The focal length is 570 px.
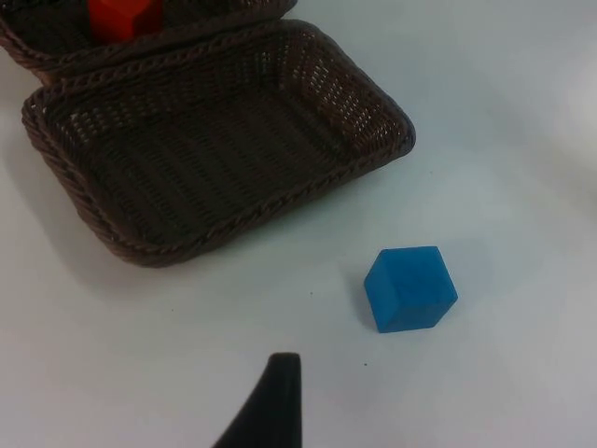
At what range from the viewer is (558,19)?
821 millimetres

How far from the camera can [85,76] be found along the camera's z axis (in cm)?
47.2

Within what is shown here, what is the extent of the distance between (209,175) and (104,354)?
0.18 meters

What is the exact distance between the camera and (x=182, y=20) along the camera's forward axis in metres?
0.62

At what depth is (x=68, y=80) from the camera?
0.47 meters

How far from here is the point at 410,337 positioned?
46.2 cm

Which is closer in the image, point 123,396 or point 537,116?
point 123,396

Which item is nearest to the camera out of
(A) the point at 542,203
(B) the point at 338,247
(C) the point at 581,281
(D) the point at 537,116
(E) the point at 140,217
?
(E) the point at 140,217

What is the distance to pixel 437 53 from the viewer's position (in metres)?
0.71

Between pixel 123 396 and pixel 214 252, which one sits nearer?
pixel 123 396

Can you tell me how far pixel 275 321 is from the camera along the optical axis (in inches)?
17.55

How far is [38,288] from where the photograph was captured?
1.390 ft

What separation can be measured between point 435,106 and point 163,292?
0.38m

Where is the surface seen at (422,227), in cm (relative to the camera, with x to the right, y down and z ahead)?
(11.2, -0.7, 53.5)

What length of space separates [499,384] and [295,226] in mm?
211

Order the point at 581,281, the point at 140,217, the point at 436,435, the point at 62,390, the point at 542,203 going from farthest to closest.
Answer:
the point at 542,203 > the point at 581,281 > the point at 140,217 > the point at 436,435 > the point at 62,390

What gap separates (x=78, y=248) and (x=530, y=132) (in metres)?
0.49

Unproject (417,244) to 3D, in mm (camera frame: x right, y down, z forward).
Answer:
(105, 8, 522)

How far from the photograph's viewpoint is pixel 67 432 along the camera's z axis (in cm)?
37.0

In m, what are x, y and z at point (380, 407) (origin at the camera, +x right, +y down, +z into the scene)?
(0.057, 0.127, 0.422)

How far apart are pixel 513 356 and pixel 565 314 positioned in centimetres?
7.5

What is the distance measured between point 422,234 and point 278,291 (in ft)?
0.50

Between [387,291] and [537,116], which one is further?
[537,116]
